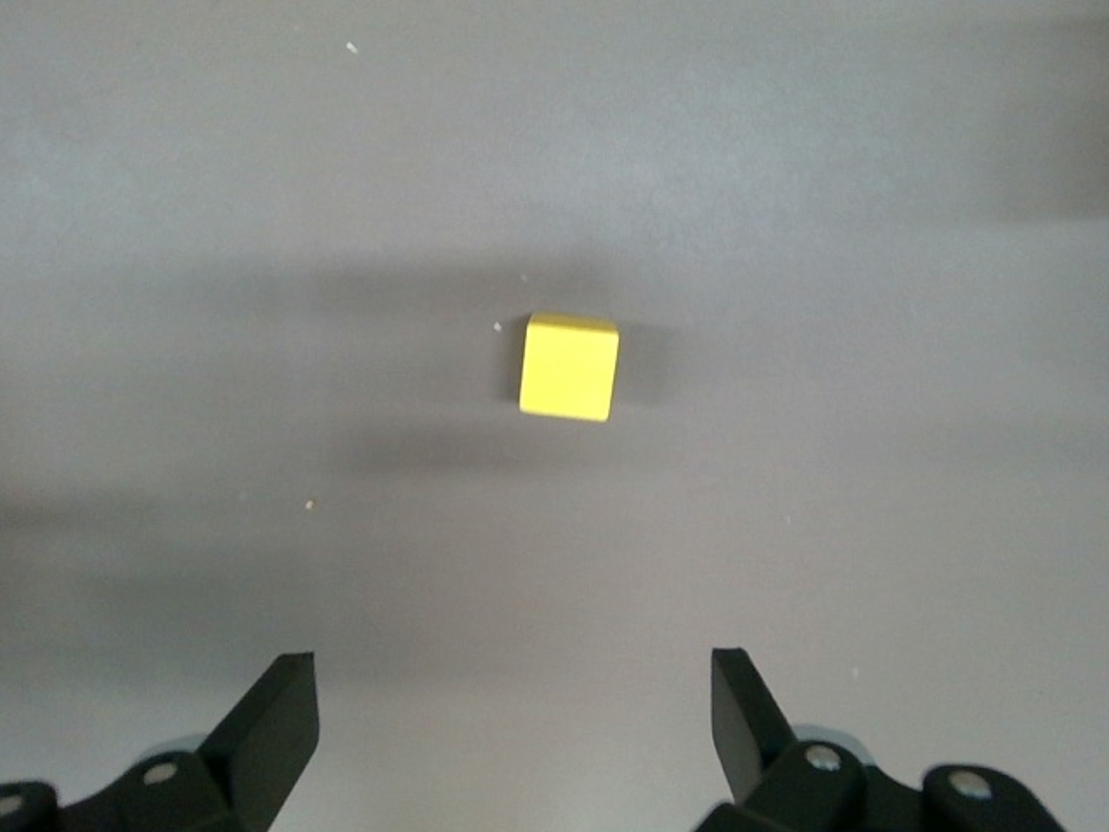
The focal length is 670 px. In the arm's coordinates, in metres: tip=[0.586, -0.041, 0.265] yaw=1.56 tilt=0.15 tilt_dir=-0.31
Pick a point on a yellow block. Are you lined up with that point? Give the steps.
Yellow block: at (567, 380)
Where the gripper would land: (556, 404)
Gap right in the picture ≈ 0.008 m
Gap up in the picture ≈ 0.025 m
Picture right, in the arm's axes = (cos(yaw), sin(yaw)) = (cos(1.56), sin(1.56)) = (0.011, 1.000)
Picture up, in the arm's axes = (-sin(yaw), cos(yaw)) = (-1.000, 0.011)
Move = gap right × picture right + gap up × picture up = 0.008 × (0.011, 1.000) + 0.025 × (-1.000, 0.011) = (-0.025, 0.008) m
New position = tip + move = (0.586, -0.041) + (-0.025, 0.008) = (0.561, -0.033) m
Distance to move = √((-0.025)² + 0.008²) = 0.026 m
Lined up (within 0.02 m)? 0.026 ≥ 0.02, so no
